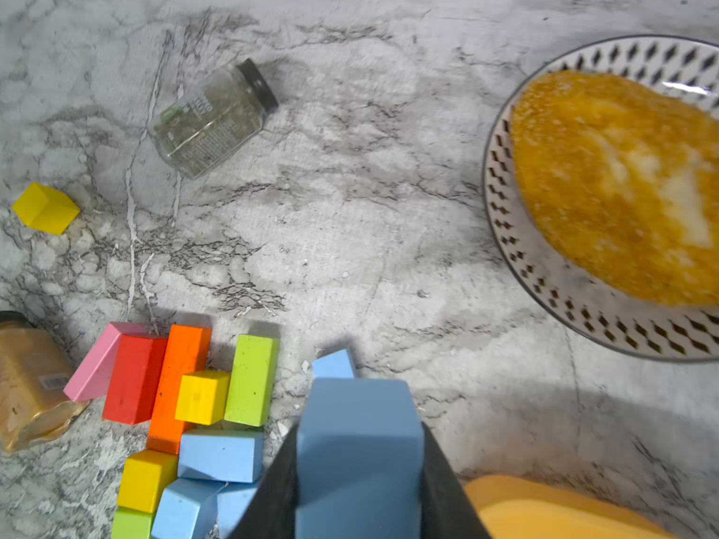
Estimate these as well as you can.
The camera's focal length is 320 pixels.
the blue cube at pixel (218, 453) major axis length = 6.4 centimetres
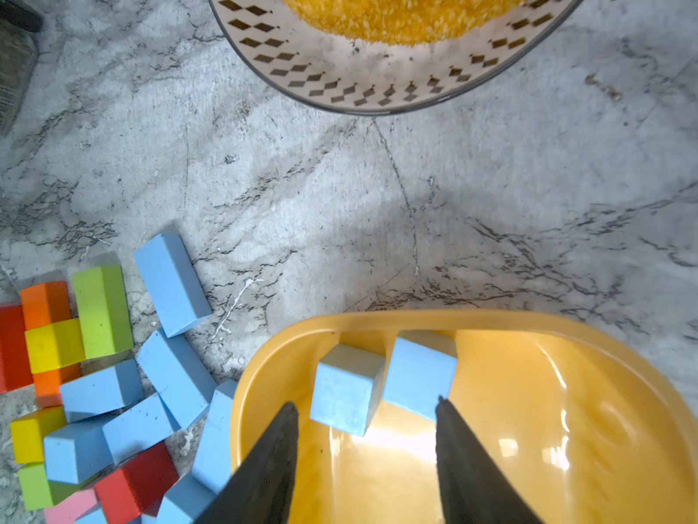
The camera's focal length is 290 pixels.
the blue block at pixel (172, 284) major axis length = 6.3 centimetres
